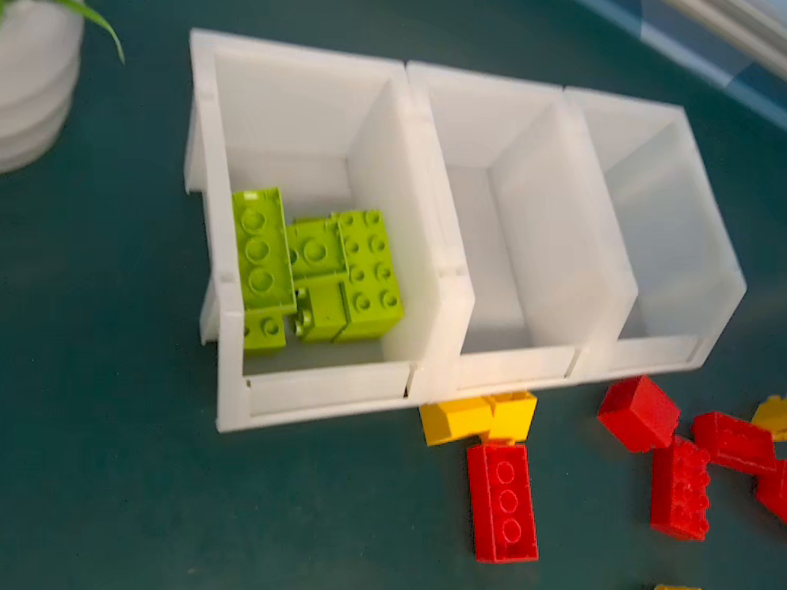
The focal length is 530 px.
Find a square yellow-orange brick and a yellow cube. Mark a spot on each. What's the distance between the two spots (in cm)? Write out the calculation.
Square yellow-orange brick: pixel (453, 420), depth ≈ 31.2 cm
Yellow cube: pixel (786, 416), depth ≈ 42.8 cm
Gap in the image plane ≈ 28.9 cm
Depth gap = 42.8 − 31.2 = 11.6 cm
Straight-line distance = √(gap in the image plane² + depth gap²) = √(28.9² + 11.6²) = 31.1 cm
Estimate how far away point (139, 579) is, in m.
0.256
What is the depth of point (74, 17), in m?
0.222
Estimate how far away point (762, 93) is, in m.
0.589
